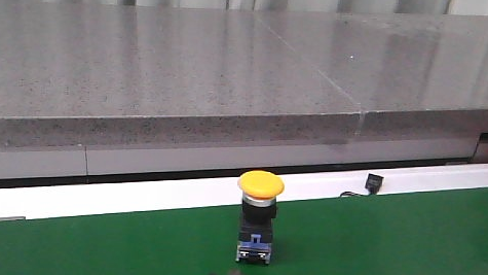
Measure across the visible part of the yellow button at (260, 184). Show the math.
Real size ≈ 3.7 cm
Edges: (239, 184), (284, 184)
Apparent size = 284 - 239 = 45 px
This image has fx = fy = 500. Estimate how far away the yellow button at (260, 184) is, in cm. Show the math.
Depth = focal length × real size / apparent size = 500 × 3.7 / 45 = 41.1 cm
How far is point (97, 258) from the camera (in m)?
0.43
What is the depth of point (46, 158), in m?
0.64
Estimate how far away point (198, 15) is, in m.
1.11
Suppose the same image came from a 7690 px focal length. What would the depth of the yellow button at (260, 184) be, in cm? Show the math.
Depth = focal length × real size / apparent size = 7690 × 3.7 / 45 = 632.3 cm
